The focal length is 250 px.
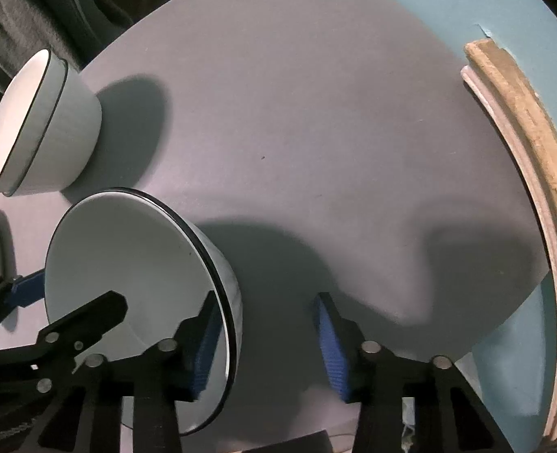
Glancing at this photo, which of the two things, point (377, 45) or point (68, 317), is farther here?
point (377, 45)

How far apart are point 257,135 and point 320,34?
0.098 m

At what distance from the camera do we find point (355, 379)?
66 millimetres

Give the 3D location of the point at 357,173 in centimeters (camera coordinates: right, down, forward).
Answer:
(4.4, -3.0, 13.4)

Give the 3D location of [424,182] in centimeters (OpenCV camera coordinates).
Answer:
(8.6, -2.6, 12.9)

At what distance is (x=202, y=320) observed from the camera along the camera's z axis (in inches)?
3.61

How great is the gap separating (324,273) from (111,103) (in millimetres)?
214

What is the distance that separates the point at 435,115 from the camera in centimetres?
13.1

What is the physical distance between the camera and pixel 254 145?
142 millimetres

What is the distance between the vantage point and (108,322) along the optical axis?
10.8 cm

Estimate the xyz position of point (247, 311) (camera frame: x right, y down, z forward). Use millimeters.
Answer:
(-17, 48, 134)

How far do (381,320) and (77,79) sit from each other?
280 millimetres

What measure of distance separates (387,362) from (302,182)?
0.325ft

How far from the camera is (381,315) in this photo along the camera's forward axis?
0.126 meters

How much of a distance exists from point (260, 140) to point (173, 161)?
5.7 centimetres

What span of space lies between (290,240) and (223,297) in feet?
0.176

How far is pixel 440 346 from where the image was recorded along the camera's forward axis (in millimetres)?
119

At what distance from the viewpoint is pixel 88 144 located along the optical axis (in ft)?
0.500

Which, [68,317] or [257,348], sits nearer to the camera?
[68,317]

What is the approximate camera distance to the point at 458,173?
12.6cm
